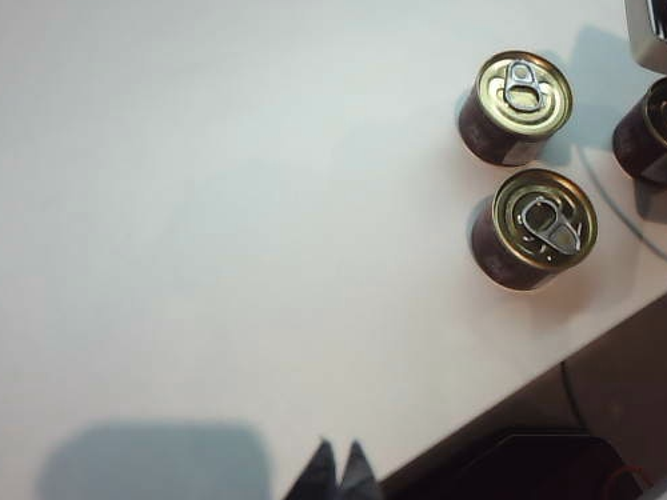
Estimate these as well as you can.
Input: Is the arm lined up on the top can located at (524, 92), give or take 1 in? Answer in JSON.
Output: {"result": false}
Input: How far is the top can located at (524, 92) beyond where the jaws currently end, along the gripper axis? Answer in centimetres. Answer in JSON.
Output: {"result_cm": 25.2}
